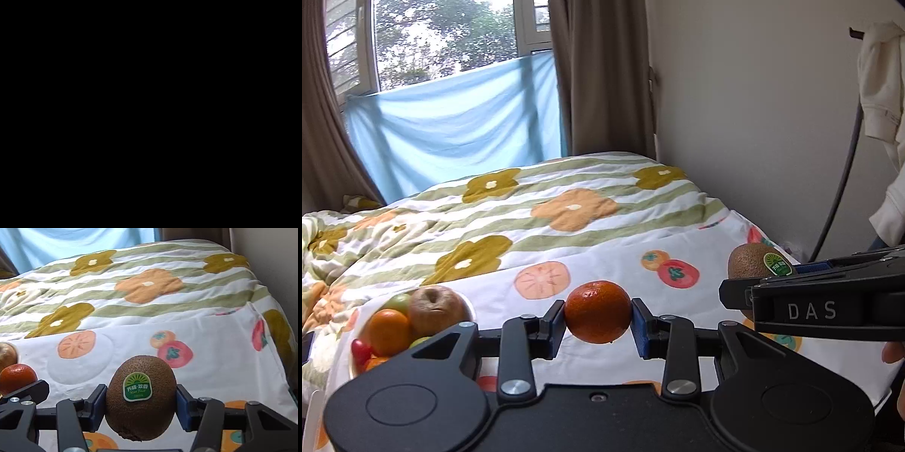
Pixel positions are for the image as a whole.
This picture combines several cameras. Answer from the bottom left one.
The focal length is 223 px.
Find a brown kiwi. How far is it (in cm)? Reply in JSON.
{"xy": [140, 400], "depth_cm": 11.8}
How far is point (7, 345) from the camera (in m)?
0.376
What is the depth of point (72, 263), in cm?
127.8
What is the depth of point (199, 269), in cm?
97.2
